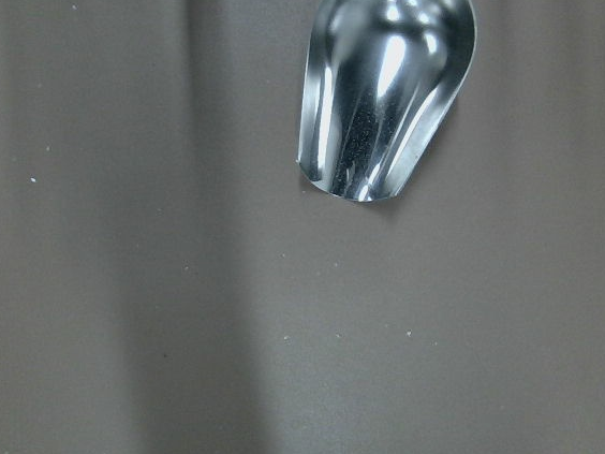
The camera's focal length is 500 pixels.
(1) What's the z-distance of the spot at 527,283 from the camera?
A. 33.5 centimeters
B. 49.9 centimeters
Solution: A. 33.5 centimeters
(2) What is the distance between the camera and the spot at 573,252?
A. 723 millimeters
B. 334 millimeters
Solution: B. 334 millimeters
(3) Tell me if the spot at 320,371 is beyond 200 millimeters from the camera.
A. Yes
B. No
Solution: A. Yes
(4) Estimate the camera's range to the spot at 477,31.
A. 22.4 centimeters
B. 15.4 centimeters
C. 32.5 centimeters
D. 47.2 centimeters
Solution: C. 32.5 centimeters
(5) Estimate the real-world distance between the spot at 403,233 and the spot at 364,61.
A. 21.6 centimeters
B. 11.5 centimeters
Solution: B. 11.5 centimeters
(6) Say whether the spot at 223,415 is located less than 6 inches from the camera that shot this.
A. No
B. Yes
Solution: A. No
